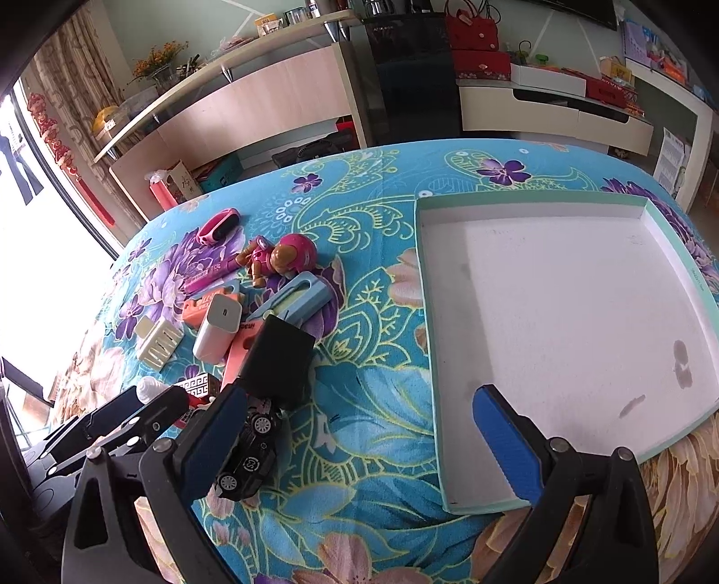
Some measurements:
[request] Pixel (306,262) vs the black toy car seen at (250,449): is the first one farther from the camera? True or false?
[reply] True
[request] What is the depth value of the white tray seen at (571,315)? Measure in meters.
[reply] 0.158
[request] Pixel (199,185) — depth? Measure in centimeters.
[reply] 126.9
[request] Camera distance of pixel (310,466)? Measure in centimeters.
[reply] 15.1
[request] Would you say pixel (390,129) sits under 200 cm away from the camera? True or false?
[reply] True
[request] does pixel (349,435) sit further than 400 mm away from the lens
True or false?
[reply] False
